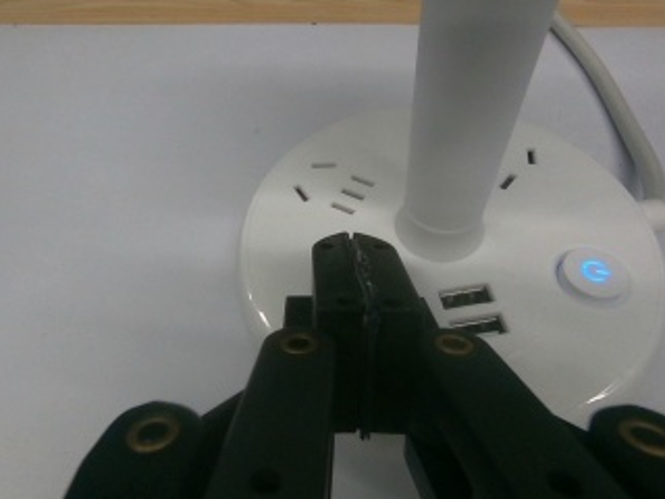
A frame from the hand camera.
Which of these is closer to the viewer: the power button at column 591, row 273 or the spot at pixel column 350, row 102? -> the power button at column 591, row 273
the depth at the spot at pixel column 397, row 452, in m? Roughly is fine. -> around 0.12 metres
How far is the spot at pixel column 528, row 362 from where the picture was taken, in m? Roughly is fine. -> around 0.11 metres
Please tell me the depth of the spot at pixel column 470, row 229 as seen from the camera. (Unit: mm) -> around 120 millimetres
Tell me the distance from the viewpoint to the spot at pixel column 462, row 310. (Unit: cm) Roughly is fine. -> around 11 centimetres
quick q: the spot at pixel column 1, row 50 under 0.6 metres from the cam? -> yes
